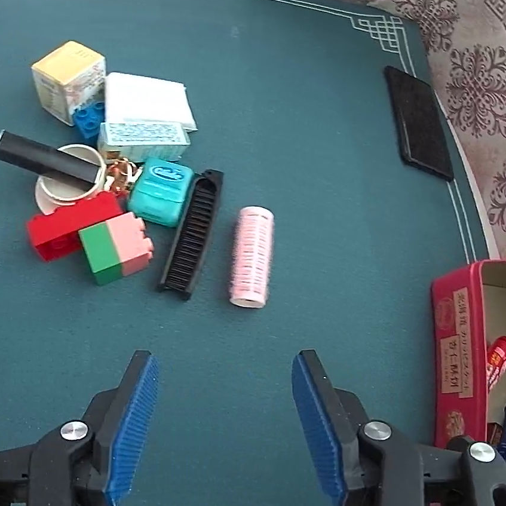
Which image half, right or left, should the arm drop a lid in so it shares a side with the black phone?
Right.
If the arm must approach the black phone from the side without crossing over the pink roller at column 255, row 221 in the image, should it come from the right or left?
Right.
